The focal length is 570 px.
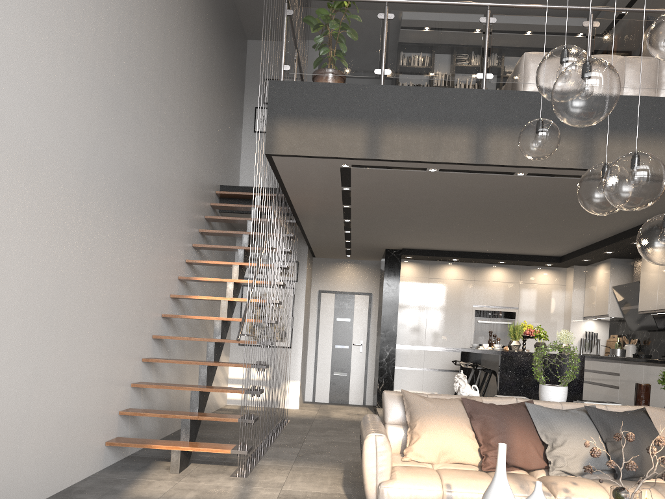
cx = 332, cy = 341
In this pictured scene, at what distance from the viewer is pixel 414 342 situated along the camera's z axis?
30.5 feet

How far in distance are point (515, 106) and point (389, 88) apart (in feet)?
3.36

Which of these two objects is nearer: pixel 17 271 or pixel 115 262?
pixel 17 271

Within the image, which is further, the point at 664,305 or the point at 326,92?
the point at 664,305

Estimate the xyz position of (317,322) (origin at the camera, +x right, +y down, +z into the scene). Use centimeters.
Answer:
(-27, -36, 1041)

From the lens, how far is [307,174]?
5143 millimetres

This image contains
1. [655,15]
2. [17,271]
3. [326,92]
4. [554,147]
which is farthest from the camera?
[655,15]

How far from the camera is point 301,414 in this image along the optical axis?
8.68 meters

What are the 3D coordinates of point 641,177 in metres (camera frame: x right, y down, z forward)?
(1.22, -0.65, 2.25)

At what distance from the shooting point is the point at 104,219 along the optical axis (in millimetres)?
4417

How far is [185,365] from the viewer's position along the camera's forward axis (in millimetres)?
6825

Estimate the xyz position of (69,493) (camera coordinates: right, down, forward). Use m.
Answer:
(-1.82, 1.05, 3.94)

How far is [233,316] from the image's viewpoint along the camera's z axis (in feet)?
30.4

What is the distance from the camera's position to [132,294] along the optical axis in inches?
200

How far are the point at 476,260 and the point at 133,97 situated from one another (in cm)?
585

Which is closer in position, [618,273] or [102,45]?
[102,45]

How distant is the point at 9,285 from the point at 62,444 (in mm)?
1266

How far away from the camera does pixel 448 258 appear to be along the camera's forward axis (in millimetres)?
8948

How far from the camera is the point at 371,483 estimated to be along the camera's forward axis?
11.1 ft

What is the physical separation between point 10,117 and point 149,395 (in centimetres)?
304

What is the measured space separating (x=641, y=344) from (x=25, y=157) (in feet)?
25.2

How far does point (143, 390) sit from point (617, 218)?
526 cm

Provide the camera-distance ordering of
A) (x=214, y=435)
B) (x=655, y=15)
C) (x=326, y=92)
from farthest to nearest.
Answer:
(x=655, y=15), (x=214, y=435), (x=326, y=92)
